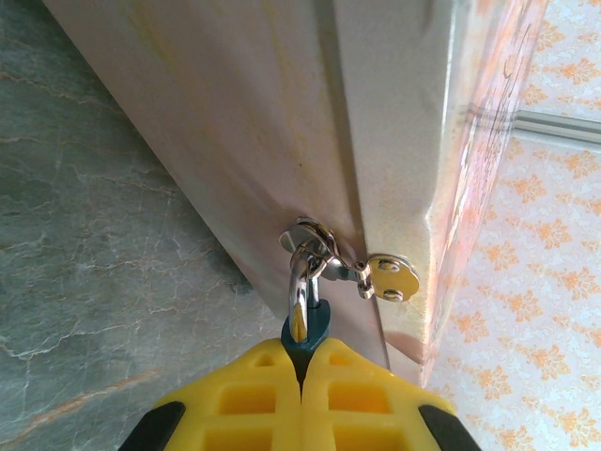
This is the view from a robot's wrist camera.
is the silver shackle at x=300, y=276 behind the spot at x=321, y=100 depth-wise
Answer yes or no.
Yes.

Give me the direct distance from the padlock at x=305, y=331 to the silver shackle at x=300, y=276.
13 mm.

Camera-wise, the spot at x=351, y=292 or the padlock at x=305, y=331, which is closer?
The padlock at x=305, y=331.

